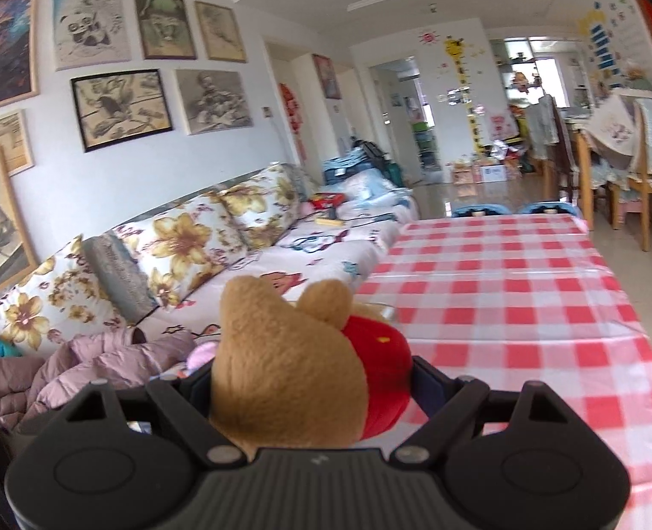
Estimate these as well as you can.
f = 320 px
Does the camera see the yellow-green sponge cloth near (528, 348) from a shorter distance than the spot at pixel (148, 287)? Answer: Not found
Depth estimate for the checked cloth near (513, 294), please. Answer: Approximately 517mm
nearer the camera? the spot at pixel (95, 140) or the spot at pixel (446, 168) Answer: The spot at pixel (95, 140)
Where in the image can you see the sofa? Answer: (244, 243)
